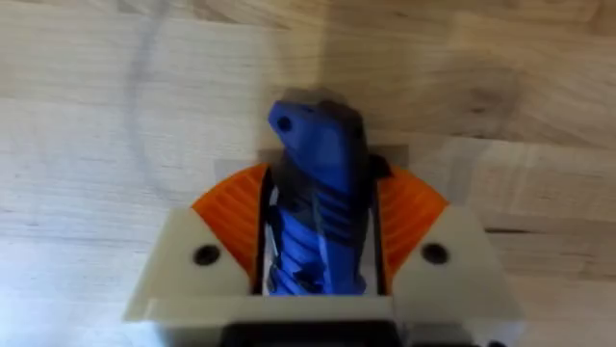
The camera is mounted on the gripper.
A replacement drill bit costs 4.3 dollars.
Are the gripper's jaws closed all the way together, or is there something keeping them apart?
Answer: They are kept apart by an object between them.
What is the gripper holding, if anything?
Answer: It has a blue and black object between its orange fingers.
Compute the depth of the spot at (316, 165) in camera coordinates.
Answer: 7.3 inches
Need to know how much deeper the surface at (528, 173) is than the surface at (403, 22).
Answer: 1.3 inches
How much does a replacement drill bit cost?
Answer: A replacement drill bit costs 4.3 dollars.
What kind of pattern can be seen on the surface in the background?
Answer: The surface has a light wood grain with a few darker streaks and knots.
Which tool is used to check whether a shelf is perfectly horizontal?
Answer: A spirit level
